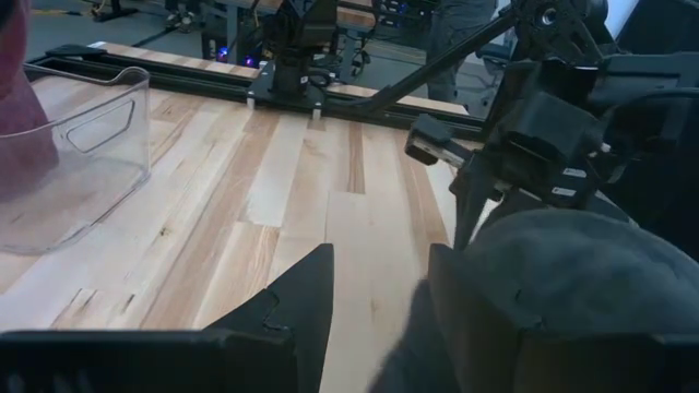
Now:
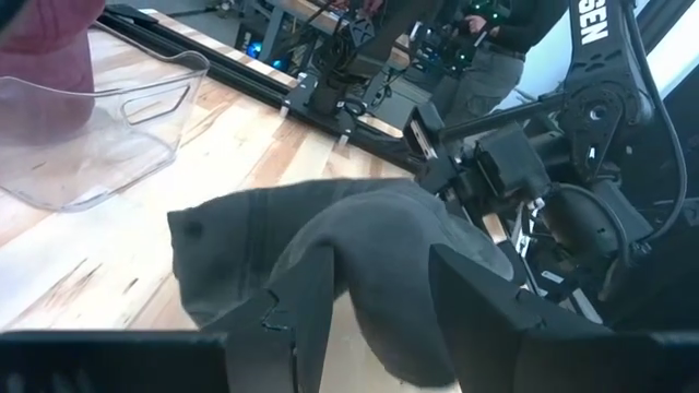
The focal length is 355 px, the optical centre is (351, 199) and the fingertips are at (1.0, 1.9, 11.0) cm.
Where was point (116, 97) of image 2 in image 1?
[55, 129]
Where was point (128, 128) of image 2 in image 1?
[85, 157]
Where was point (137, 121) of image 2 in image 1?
[89, 148]
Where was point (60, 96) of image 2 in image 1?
[2, 143]
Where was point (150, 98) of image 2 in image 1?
[94, 122]
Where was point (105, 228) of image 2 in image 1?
[94, 257]
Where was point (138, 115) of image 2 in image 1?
[89, 142]
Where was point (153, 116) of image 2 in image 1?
[106, 139]
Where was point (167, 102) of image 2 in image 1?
[116, 122]
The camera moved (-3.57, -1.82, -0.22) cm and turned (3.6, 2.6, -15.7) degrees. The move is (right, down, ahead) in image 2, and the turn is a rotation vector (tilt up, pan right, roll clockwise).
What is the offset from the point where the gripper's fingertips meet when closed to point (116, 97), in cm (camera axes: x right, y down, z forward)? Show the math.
In image 1: (55, 129)
Lens distortion: small
With the camera's turn undone = (55, 129) rotated by (-3.6, -2.6, 15.7) degrees = (61, 69)
Disparity in x = 61 − 116 = -55 px
Pixels from centre = 61 − 351 = -290 px
Depth = (focal length × move right − pixels from centre × move ahead) / disparity = (355 × (-3.57) − (-290) × (-0.22)) / (-55) = (-1267.35 − 63.8) / (-55) = -1331.15 / (-55) = 24.2 cm
Right of the camera ≈ -16.3 cm
Down from the camera ≈ -7.1 cm
Offset = (right, down, depth) − fingertips = (-16.3, -7.1, 24.2) − (1.0, 1.9, 11.0) = (-17.3, -9.0, 13.2) cm
Between the fingers? no
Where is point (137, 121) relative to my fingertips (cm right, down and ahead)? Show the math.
In image 1: (89, 148)
Lens distortion: small
With the camera's turn undone = (89, 148) rotated by (-3.6, -2.6, 15.7) degrees = (89, 97)
Disparity in x = 89 − 137 = -48 px
Pixels from centre = 89 − 351 = -262 px
Depth = (focal length × move right − pixels from centre × move ahead) / disparity = (355 × (-3.57) − (-262) × (-0.22)) / (-48) = (-1267.35 − 57.64) / (-48) = -1324.99 / (-48) = 27.6 cm
Right of the camera ≈ -16.9 cm
Down from the camera ≈ -6.2 cm
Offset = (right, down, depth) − fingertips = (-16.9, -6.2, 27.6) − (1.0, 1.9, 11.0) = (-17.9, -8.1, 16.6) cm
Between the fingers? no
